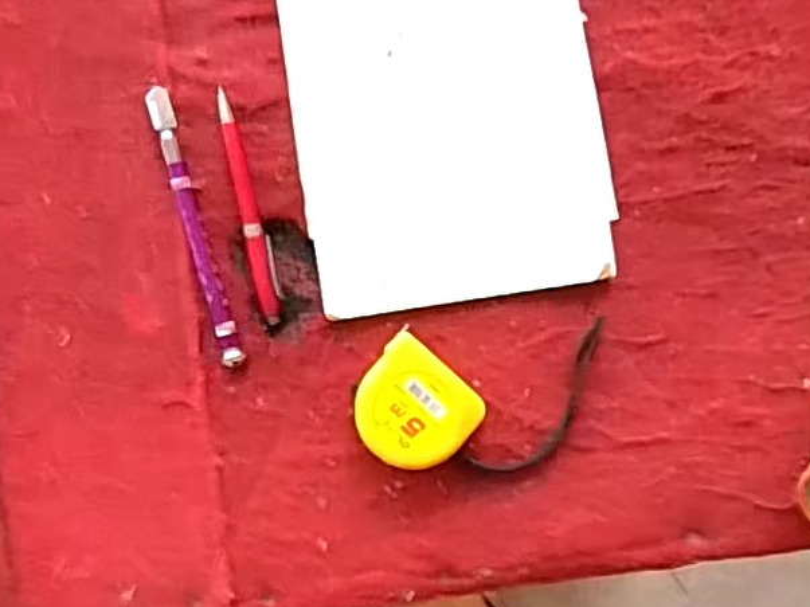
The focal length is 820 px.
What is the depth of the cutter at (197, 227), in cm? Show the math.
Edge pixels: (152, 86), (236, 369)
Physical size across the view ≈ 17.2 cm
Apparent size = sqrt((236 - 152)^2 + (369 - 86)^2) = 295 px
Depth = focal length * physical size / apparent size = 820 * 17.2 / 295 = 47.8 cm
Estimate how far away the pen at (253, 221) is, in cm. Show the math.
Edge pixels: (223, 88), (272, 327)
Physical size across the view ≈ 14.4 cm
Apparent size = sqrt((272 - 223)^2 + (327 - 88)^2) = 244 px
Depth = focal length * physical size / apparent size = 820 * 14.4 / 244 = 48.4 cm
